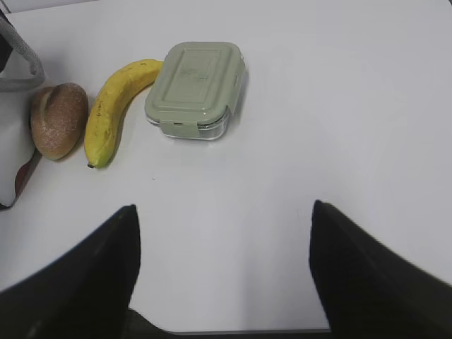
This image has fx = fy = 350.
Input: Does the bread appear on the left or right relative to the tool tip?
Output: left
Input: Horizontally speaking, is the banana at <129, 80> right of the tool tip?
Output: no
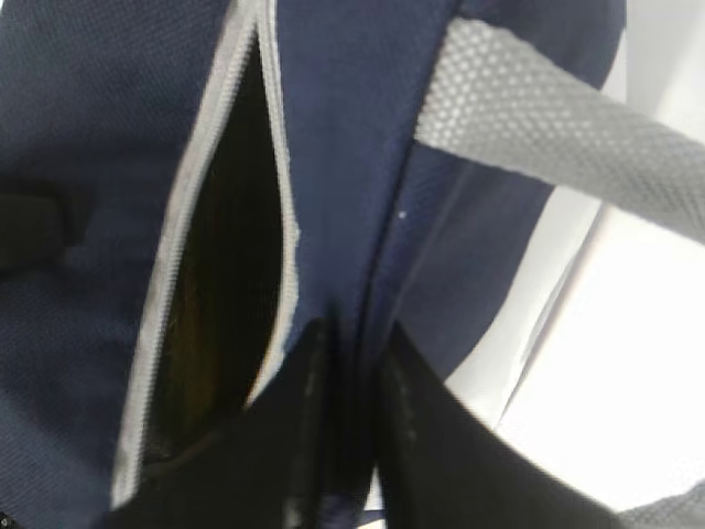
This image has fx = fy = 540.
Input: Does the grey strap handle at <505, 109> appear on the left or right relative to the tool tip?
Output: right
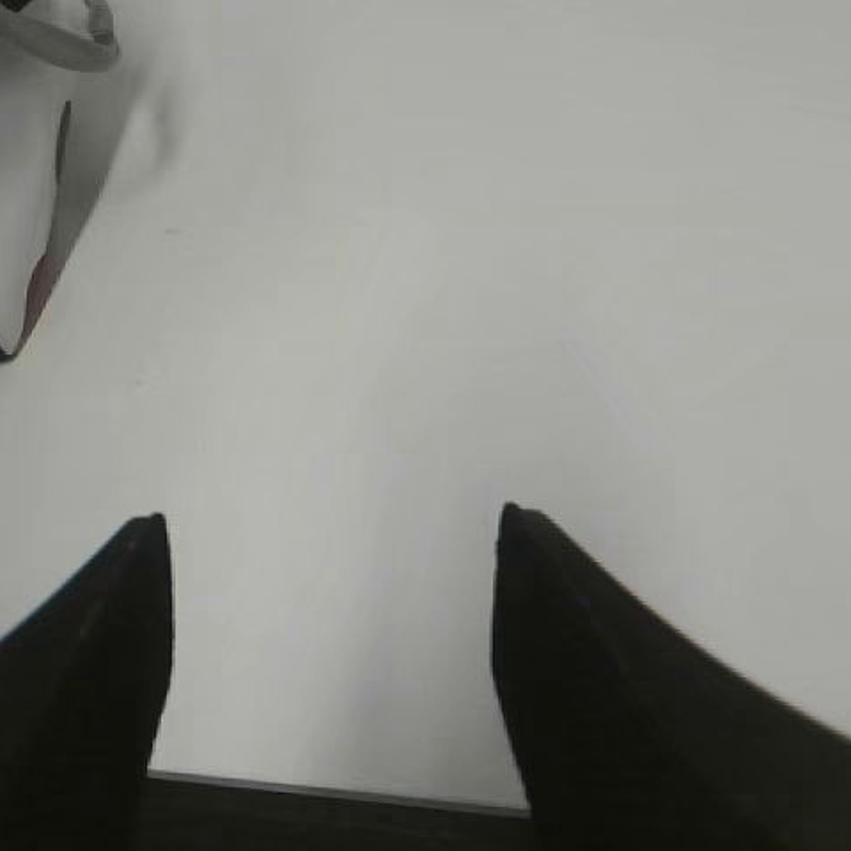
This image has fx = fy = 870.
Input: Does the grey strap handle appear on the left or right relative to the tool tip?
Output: left
